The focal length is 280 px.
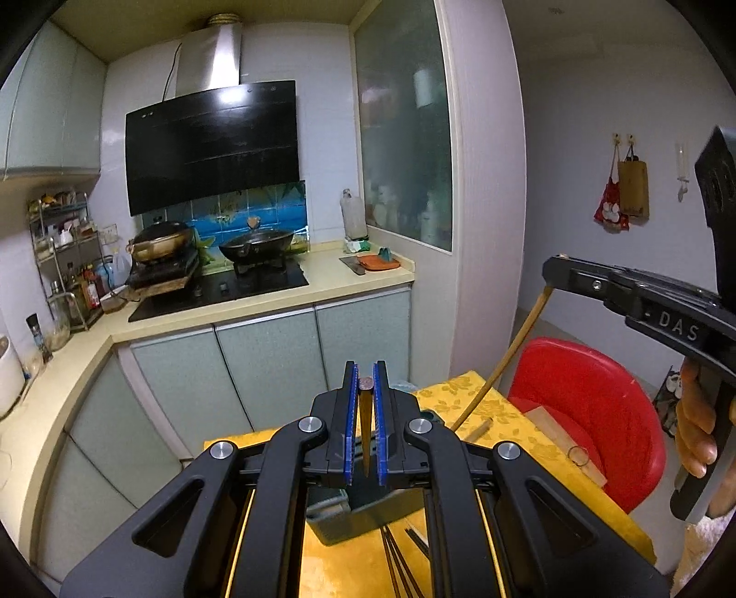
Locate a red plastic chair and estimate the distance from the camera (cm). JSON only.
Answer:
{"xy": [594, 414], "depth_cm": 62.9}

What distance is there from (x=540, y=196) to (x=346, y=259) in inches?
62.33

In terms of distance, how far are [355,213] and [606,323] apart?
1.808m

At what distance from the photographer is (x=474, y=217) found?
0.760m

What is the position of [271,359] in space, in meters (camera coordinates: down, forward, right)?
(0.210, 0.977, -0.344)

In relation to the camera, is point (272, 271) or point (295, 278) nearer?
point (295, 278)

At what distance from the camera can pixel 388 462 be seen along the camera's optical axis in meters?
0.064

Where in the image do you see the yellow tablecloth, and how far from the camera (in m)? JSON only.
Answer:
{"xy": [465, 396], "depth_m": 0.588}

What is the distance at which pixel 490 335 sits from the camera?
0.973 metres

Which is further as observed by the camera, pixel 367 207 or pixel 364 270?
pixel 367 207

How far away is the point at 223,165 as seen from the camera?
3.355ft

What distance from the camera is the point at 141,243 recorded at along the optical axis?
2.567ft

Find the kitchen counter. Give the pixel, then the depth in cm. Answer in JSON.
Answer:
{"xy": [322, 281], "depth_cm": 103.4}

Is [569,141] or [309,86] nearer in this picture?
[309,86]

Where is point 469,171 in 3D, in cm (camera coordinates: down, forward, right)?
(-36.7, 70.2, 29.4)

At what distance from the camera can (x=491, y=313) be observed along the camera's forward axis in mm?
930

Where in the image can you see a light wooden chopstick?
(366, 428)

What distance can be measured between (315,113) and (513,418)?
1489 mm

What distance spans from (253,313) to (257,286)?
14.8 cm

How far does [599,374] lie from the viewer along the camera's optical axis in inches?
24.37

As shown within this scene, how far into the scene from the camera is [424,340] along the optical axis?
107.7 centimetres
